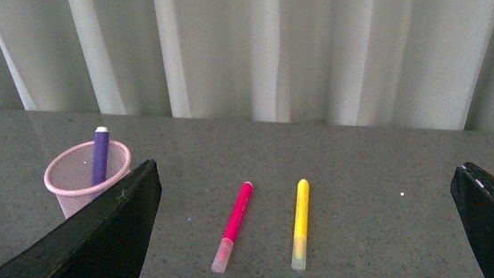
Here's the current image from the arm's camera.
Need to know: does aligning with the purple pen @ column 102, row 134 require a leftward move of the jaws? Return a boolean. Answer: true
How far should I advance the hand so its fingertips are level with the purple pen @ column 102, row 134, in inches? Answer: about 9.0 in
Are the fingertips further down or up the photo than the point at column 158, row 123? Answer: down
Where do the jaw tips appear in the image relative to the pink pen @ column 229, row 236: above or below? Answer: above
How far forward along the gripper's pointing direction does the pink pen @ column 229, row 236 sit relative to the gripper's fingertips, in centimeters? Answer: about 20.2 cm
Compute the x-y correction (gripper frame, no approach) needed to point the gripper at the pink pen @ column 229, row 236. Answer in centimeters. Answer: left by 5.7 cm, down by 28.6 cm
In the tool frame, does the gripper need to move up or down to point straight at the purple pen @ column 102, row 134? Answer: down
